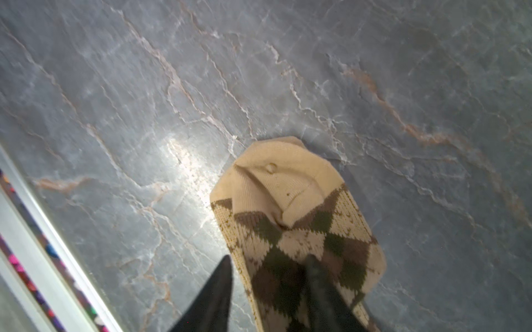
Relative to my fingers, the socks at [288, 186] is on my right.
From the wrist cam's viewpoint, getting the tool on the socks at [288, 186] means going up.
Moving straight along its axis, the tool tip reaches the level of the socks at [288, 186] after four centimetres.
